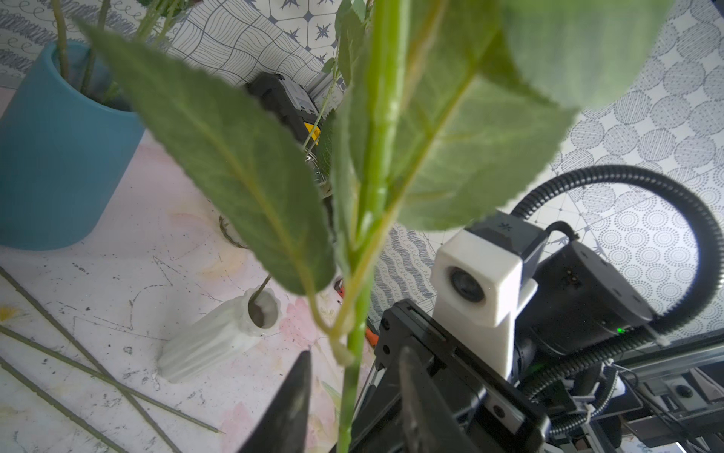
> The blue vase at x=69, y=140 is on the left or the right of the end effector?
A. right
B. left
B
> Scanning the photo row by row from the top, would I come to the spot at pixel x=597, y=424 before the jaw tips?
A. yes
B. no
B
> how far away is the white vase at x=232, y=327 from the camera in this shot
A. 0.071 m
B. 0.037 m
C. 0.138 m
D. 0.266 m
D
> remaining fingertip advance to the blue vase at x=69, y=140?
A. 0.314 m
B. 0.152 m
B
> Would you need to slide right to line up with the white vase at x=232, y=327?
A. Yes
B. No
B
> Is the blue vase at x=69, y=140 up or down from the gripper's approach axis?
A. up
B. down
A
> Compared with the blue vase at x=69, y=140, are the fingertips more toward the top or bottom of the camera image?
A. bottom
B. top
A
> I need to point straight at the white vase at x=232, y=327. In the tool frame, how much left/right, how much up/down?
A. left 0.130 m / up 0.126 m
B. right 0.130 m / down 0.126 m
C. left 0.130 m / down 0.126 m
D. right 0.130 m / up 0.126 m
C
